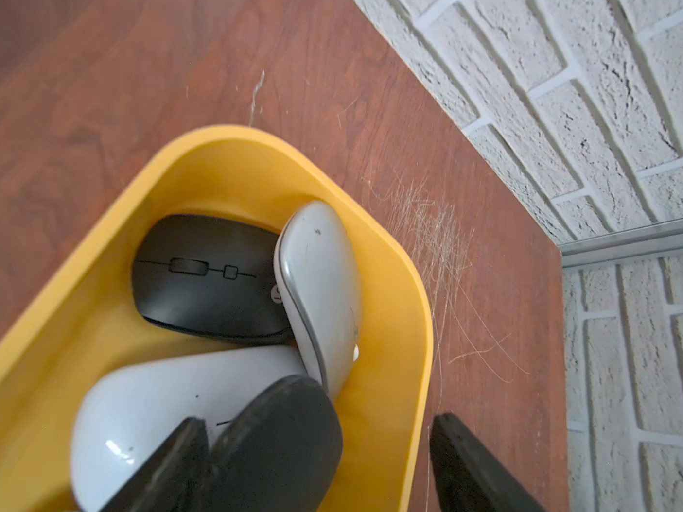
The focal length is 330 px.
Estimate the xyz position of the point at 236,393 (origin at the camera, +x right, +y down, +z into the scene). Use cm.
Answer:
(-5.0, 6.0, 15.1)

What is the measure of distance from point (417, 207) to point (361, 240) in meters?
0.160

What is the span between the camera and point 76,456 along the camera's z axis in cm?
12.0

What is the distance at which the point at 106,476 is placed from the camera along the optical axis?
11.9 cm

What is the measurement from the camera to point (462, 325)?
332 mm

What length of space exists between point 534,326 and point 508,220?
132mm

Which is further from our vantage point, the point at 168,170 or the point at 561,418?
the point at 561,418

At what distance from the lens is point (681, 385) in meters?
0.416

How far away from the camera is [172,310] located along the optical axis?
0.477 ft

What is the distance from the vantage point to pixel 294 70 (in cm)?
25.5

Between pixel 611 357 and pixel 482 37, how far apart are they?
0.429 meters

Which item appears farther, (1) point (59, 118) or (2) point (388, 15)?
(2) point (388, 15)

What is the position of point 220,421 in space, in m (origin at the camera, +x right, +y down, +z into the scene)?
(-0.055, 0.069, 0.144)

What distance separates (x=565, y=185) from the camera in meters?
0.476

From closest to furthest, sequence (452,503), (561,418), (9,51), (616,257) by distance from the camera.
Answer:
(452,503) → (9,51) → (561,418) → (616,257)

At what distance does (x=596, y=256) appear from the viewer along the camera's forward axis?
1.761 feet

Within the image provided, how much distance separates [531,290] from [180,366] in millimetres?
451
